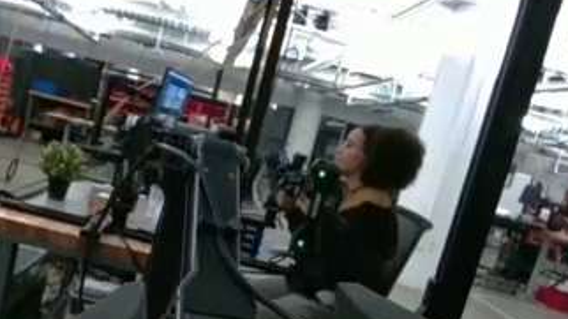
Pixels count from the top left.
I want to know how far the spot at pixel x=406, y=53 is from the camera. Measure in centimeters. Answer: Looks like 561 cm.
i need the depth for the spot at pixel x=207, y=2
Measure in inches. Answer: I'd estimate 213 in.
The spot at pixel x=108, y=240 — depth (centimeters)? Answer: About 176 cm.
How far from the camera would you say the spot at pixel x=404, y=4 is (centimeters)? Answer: Estimated at 546 cm.
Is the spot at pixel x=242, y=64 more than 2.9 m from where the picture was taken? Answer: yes
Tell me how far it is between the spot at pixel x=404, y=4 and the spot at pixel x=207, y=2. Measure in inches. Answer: About 70 in, straight-line.
